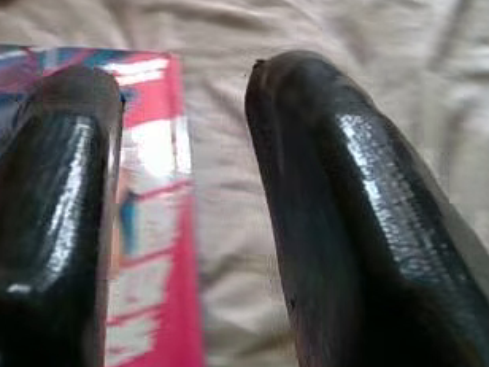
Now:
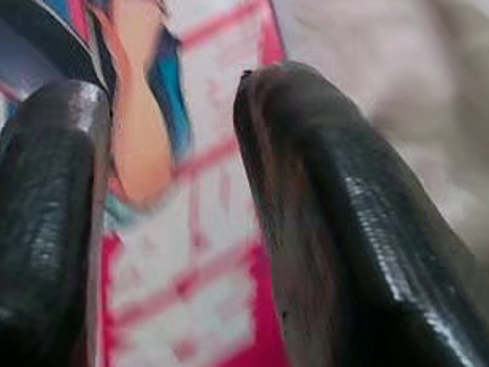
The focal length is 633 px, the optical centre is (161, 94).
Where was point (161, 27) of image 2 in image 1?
[126, 188]
